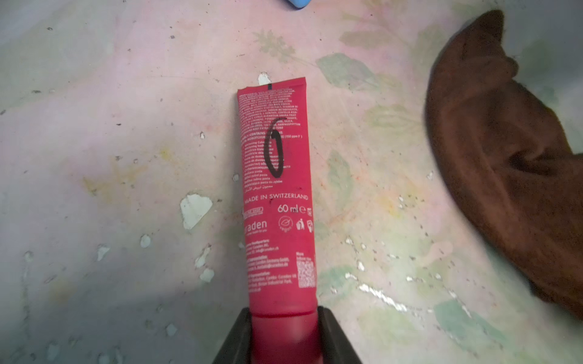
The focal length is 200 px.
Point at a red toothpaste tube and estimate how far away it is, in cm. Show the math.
Position in the image: (278, 210)
Edges: (244, 224), (313, 220)
Span in pixels = sqrt((313 - 244)**2 + (224 - 220)**2) = 69 px
Actual span ~ 3.1 cm
Distance from the camera = focal length * actual span / span in pixels = 200 * 3.1 / 69 = 9.0 cm
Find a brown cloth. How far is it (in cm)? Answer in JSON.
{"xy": [511, 168], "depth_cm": 14.2}
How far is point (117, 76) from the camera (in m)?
0.138
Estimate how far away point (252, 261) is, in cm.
8.5
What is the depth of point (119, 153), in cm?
12.6
